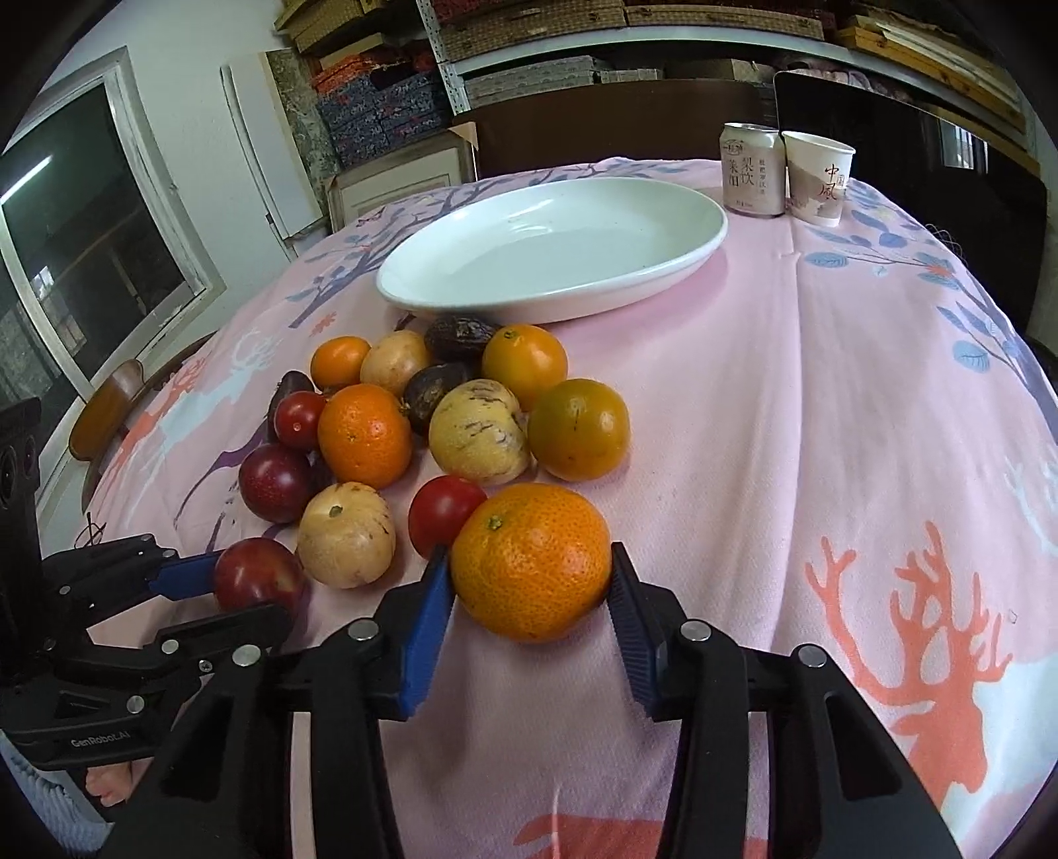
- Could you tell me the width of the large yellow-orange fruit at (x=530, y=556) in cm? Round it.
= 4
